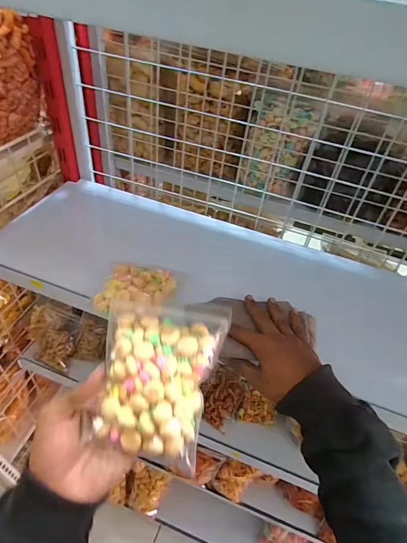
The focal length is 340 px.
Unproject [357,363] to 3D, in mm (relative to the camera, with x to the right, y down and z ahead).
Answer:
(250, 149, 547)

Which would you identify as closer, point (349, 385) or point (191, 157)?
point (349, 385)

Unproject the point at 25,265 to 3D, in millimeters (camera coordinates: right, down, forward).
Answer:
(-301, -10, 572)

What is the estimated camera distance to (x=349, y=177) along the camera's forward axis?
2.049 feet

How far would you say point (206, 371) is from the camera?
0.309 m

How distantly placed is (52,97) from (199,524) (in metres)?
1.447

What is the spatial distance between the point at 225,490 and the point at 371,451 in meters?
0.648

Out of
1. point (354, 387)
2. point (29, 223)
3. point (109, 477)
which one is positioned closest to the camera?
point (109, 477)

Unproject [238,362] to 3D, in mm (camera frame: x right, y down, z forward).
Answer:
(43, 112, 415)

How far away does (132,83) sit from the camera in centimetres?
65.0

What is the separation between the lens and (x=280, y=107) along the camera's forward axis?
0.591m

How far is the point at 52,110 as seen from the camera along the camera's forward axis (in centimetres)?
61.3

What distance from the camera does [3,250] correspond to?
0.560 meters

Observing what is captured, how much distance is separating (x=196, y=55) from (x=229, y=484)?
92.9cm

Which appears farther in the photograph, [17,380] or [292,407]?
[17,380]

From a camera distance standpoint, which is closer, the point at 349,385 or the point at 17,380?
the point at 349,385

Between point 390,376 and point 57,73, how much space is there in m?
0.731

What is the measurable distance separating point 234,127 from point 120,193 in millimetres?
255

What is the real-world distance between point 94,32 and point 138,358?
0.615m

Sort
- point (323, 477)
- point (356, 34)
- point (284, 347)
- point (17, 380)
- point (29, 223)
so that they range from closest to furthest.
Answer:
point (323, 477) → point (284, 347) → point (29, 223) → point (356, 34) → point (17, 380)

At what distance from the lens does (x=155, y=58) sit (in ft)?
2.045

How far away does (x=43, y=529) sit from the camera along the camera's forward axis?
10.94 inches

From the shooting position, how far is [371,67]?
2.453 ft
